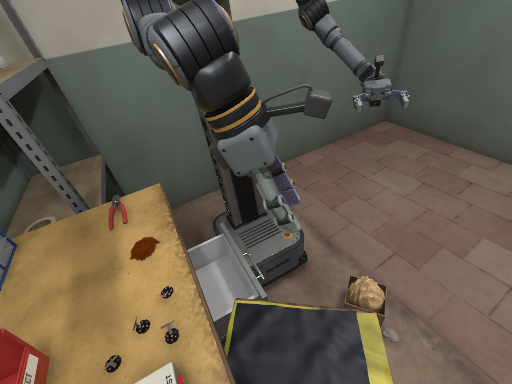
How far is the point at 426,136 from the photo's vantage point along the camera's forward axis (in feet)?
7.635

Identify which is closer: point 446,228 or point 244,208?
point 244,208

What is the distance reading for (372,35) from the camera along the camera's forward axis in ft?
6.679

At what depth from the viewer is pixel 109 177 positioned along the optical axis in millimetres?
1590

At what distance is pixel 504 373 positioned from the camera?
944 mm

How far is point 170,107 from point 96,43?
0.478 meters

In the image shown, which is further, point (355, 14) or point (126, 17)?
point (355, 14)

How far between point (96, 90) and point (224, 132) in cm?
149.6

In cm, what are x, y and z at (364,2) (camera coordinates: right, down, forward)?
(82.2, -143.5, 185.0)

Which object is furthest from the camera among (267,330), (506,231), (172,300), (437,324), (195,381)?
(506,231)

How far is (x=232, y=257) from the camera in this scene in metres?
1.004

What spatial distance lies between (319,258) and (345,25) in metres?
1.753

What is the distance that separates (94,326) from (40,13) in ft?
4.685

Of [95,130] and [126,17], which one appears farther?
[95,130]

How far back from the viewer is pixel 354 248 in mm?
1470

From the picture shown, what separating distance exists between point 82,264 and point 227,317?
45.6cm

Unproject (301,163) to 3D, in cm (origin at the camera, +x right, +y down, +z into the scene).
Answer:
(42.0, -26.3, 225.6)

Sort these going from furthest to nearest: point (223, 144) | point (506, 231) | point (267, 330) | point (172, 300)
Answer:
point (506, 231) > point (267, 330) > point (172, 300) > point (223, 144)

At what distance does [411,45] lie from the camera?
7.066ft

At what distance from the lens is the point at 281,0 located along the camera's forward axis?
157.6 cm

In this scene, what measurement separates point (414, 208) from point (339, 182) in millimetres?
544

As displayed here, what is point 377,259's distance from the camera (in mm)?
1393

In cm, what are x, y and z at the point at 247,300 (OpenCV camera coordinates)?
(-2.4, 30.7, 69.1)
